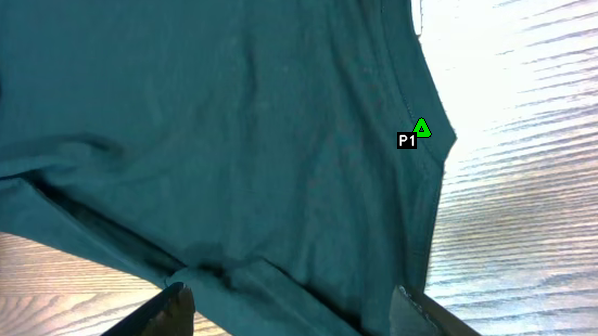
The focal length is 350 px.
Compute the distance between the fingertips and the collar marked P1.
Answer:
168 millimeters
